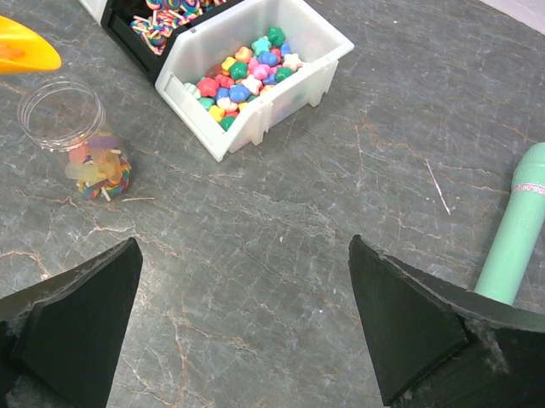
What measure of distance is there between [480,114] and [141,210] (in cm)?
42.0

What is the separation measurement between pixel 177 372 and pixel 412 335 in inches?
11.06

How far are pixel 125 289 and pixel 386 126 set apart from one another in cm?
39.1

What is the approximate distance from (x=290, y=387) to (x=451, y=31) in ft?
1.65

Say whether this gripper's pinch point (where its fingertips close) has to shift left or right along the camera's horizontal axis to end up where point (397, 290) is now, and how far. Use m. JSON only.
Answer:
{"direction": "right", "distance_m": 0.046}

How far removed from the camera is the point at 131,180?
38.8 cm

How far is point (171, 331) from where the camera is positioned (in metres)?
0.33

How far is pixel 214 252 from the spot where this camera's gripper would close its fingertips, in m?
0.23

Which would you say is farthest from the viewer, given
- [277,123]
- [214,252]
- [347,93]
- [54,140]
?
[347,93]

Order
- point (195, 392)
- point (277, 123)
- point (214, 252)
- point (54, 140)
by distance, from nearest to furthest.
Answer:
point (54, 140)
point (195, 392)
point (214, 252)
point (277, 123)

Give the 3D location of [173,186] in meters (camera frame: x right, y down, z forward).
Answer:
(-0.107, -0.019, 0.390)

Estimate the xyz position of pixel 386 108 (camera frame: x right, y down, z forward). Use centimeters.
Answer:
(13.7, -11.7, 45.9)

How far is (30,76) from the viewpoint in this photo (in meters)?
0.43

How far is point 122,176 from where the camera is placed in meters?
0.36

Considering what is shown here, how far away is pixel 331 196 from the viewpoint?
1.326ft

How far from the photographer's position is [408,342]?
0.10 m

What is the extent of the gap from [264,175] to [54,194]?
0.736 feet

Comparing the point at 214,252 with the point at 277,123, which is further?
the point at 277,123

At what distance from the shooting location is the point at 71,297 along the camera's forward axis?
8.7 cm

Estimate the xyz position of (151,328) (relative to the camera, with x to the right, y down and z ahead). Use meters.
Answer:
(-0.113, 0.115, 0.332)

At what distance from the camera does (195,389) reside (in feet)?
1.04

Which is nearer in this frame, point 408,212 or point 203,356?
point 203,356

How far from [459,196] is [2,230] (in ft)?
1.59

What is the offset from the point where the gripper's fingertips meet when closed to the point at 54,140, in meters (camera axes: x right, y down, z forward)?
(-0.158, -0.067, 0.125)

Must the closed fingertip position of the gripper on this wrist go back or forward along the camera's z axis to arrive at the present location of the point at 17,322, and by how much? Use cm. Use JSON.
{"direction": "back", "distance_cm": 8.2}

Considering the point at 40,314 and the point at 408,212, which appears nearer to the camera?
the point at 40,314

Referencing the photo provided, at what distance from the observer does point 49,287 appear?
90 mm
